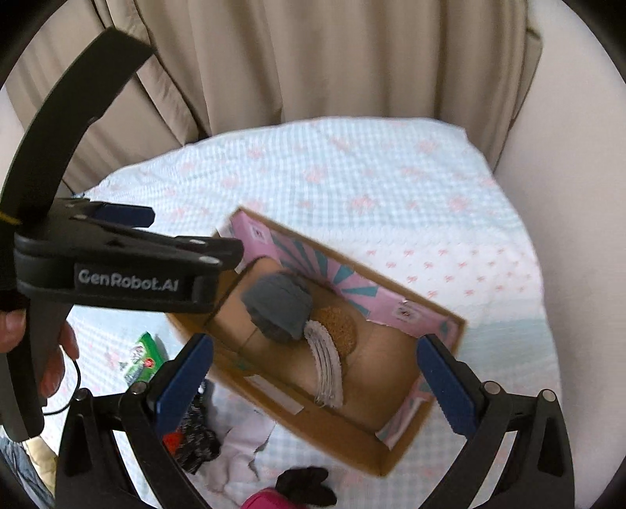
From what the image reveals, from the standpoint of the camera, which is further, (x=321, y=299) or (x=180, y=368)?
(x=321, y=299)

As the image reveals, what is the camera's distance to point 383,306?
0.254 meters

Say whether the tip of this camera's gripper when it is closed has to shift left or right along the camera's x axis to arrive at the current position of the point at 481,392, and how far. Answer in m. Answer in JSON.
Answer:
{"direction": "right", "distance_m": 0.056}

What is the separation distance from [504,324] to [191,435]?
45.7 centimetres

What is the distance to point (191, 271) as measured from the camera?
0.236 ft

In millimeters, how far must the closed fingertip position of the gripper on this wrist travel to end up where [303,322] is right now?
145

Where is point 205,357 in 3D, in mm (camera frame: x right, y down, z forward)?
(-48, 40, 94)

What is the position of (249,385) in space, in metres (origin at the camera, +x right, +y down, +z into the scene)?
(-0.062, 0.114, 0.207)

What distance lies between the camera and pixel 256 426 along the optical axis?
10.06 inches

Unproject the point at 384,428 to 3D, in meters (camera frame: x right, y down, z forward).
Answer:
(0.078, 0.181, 0.217)

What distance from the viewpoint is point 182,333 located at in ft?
0.763

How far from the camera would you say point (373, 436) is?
8.43 inches

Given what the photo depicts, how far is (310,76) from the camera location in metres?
0.519

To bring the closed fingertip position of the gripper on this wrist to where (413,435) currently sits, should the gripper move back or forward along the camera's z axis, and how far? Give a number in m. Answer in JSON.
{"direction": "forward", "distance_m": 0.023}

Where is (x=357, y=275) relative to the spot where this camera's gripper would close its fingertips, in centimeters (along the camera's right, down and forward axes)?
(4.4, -2.8, 11.8)

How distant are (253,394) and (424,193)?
0.427 m

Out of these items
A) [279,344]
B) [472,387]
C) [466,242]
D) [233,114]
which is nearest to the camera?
[472,387]

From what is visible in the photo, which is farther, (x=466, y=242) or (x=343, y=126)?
(x=343, y=126)

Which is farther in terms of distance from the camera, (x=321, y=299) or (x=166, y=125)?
(x=166, y=125)

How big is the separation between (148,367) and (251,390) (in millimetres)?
214

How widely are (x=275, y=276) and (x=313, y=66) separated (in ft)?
1.971

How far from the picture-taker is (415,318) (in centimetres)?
24.0

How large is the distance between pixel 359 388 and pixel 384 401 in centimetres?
3.5

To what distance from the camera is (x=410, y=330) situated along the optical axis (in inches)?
10.53

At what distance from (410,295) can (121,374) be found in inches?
17.38

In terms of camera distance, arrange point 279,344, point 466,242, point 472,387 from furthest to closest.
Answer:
point 466,242 > point 279,344 > point 472,387

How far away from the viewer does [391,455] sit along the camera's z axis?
0.150 metres
